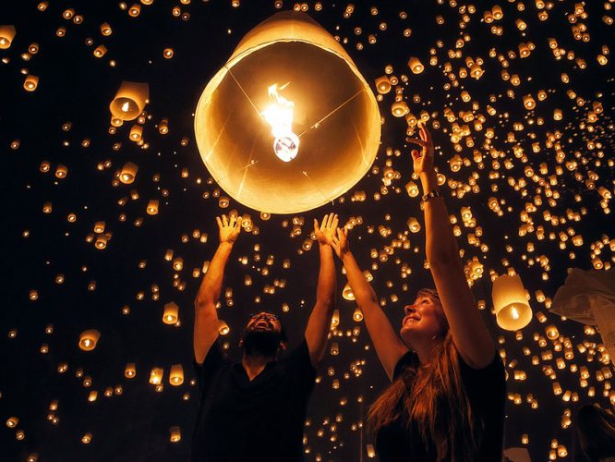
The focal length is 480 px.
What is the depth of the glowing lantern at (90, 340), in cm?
589.1
